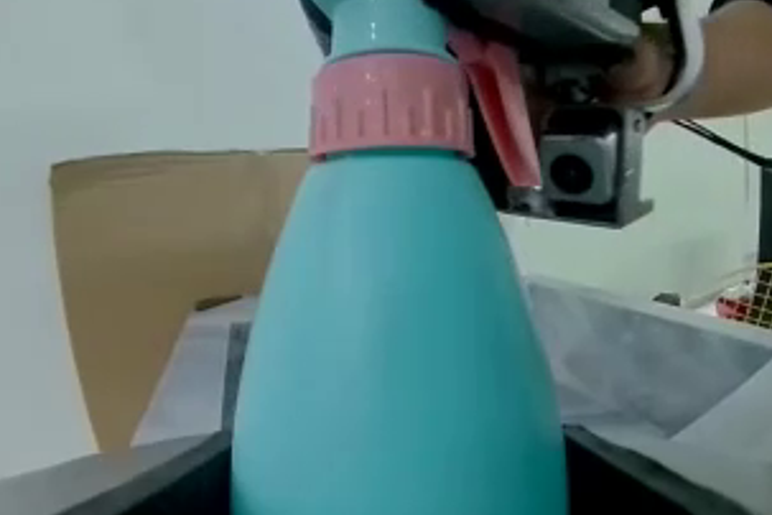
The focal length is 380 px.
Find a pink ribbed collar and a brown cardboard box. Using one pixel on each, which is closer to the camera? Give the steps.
Pink ribbed collar: pixel (393, 108), depth: about 8.1 cm
Brown cardboard box: pixel (146, 286), depth: about 48.8 cm
Depths: 8.1 < 48.8
Closer to the camera: pink ribbed collar
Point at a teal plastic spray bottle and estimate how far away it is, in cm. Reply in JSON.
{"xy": [398, 465], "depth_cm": 6.3}
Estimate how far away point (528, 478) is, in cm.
6.9
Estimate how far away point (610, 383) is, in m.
0.396
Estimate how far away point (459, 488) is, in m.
0.063
